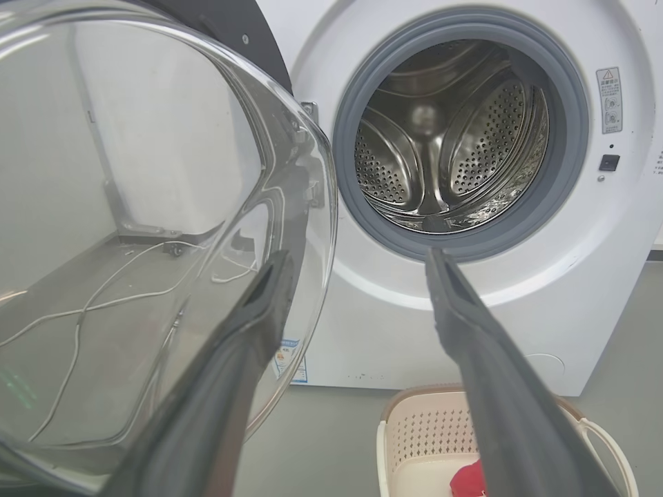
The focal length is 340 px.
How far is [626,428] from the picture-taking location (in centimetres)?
57.3

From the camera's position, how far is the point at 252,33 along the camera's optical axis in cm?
30.2

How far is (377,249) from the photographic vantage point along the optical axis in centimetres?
53.0

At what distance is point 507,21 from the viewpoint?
35.6cm

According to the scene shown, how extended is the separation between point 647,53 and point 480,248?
312 mm

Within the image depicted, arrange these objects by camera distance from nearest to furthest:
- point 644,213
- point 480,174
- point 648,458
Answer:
point 644,213 < point 648,458 < point 480,174

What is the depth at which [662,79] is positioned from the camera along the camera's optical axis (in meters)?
0.34

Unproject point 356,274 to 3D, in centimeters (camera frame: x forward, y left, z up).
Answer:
(55.3, -4.1, -4.2)

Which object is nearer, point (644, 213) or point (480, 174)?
point (644, 213)

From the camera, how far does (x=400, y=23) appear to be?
0.38 metres

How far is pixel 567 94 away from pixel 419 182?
1.508 ft

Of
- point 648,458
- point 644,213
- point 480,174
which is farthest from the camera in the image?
point 480,174

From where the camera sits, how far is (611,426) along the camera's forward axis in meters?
0.57

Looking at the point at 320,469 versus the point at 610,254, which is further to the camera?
the point at 320,469

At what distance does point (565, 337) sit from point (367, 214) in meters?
0.40

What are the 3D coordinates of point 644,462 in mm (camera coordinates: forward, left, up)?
(517, -538, -373)

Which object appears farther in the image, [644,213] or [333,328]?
[333,328]

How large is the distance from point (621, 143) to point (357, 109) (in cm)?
35.4

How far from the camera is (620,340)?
0.75 meters

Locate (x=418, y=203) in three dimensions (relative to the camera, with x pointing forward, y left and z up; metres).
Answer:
(0.860, -0.226, 0.116)

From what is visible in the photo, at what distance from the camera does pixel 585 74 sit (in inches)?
14.55

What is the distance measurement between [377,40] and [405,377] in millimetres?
554

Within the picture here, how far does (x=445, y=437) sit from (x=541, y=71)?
0.56 metres
